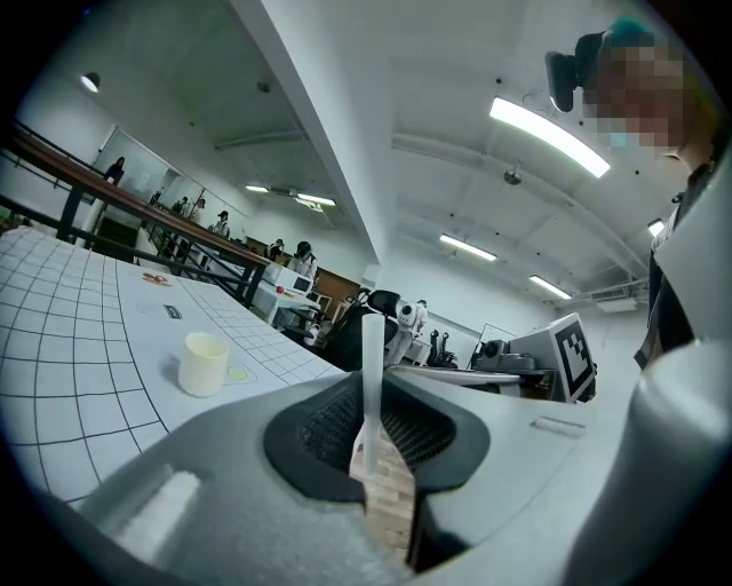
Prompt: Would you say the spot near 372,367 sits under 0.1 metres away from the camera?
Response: Yes.

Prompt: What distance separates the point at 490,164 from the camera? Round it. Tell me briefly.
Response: 1.8 metres from the camera.

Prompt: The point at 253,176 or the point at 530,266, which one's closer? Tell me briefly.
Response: The nearer one is the point at 530,266.

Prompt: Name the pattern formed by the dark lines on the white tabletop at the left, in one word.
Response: Grid

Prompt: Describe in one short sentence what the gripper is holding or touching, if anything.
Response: The gripper is holding a pale, slender, upright object between its dark textured fingers.

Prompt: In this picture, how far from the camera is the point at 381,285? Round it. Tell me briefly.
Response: Roughly 4.5 metres.

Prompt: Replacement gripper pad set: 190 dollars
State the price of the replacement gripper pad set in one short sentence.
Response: The replacement gripper pad set costs 190 dollars.

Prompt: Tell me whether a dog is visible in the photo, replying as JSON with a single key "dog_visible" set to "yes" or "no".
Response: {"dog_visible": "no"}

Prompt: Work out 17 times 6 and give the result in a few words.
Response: It is 102.

